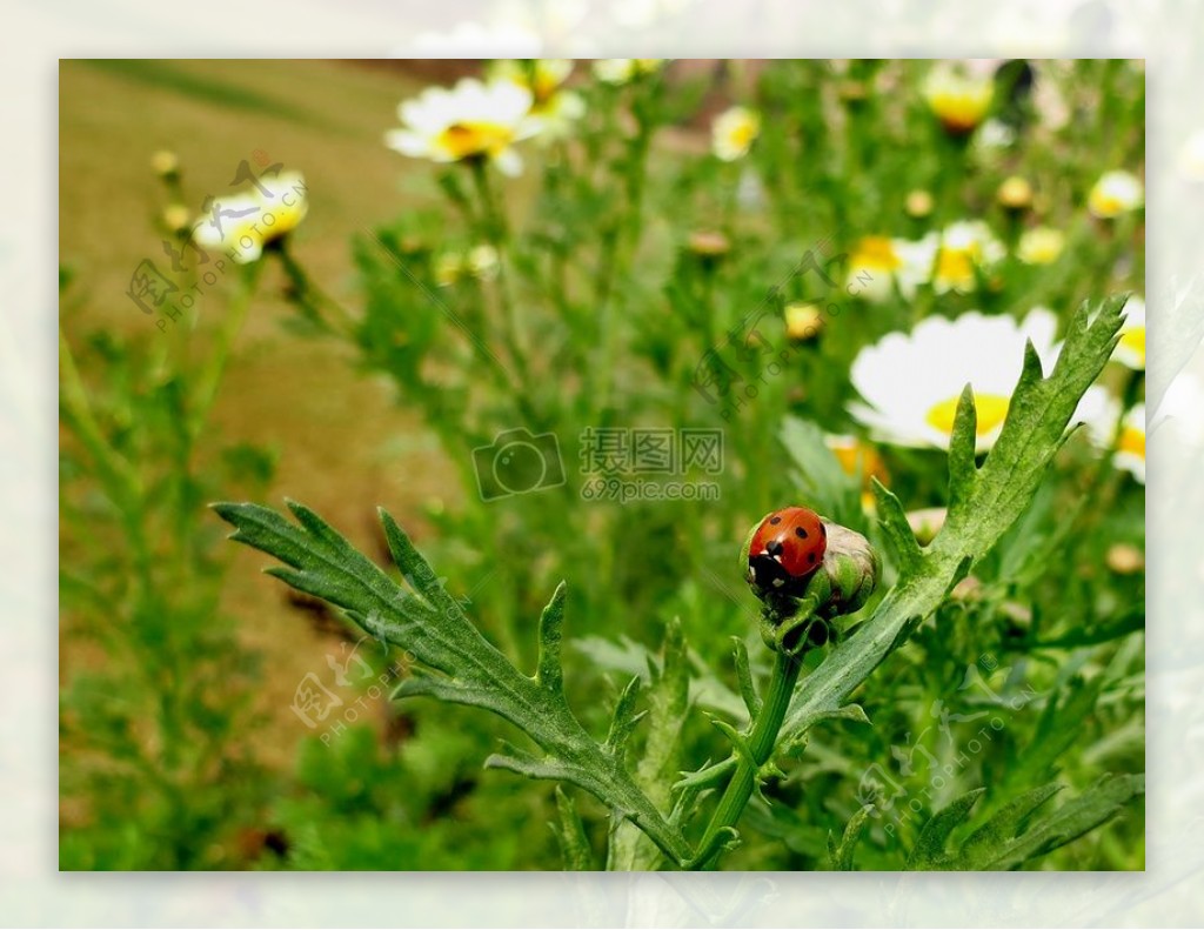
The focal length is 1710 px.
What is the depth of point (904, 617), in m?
0.12
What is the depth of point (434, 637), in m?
0.13
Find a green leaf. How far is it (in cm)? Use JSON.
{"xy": [455, 653], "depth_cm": 12.6}
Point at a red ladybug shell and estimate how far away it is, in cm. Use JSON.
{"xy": [791, 540], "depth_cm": 12.1}
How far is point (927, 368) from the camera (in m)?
0.18
